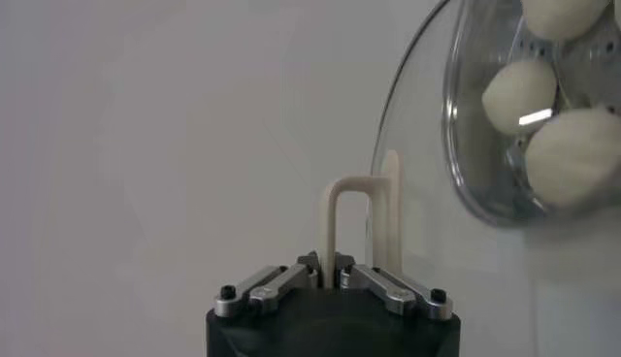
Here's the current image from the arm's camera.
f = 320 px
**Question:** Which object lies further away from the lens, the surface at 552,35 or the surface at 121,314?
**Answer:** The surface at 121,314

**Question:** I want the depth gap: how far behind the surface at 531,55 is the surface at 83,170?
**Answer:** Roughly 20.7 cm

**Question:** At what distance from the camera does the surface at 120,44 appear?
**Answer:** Roughly 57.2 cm

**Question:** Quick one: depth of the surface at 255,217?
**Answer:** Roughly 52.2 cm

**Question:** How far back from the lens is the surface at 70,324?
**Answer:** Roughly 48.4 cm

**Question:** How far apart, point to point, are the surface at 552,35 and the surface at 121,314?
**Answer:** Roughly 64.0 cm

